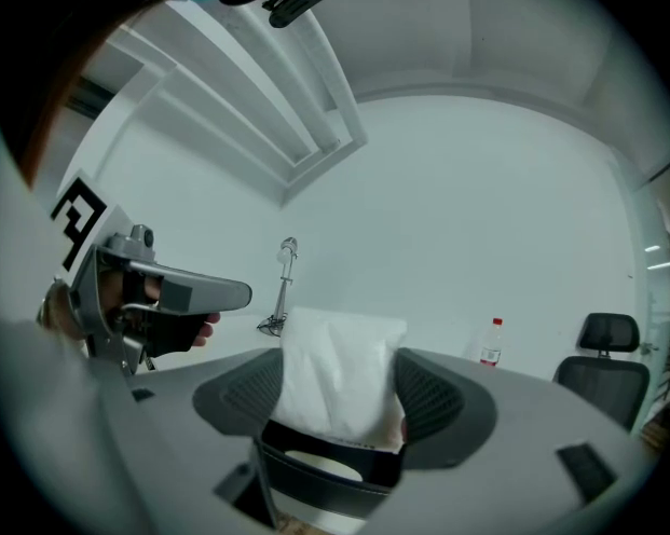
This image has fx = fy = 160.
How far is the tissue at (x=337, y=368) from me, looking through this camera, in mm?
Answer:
85
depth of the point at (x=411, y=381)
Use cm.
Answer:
7.0
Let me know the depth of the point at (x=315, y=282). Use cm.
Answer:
82.6
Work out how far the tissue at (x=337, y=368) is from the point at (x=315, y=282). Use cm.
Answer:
74.7
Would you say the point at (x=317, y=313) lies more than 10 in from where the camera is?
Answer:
No.
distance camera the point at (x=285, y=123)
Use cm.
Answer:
78.6
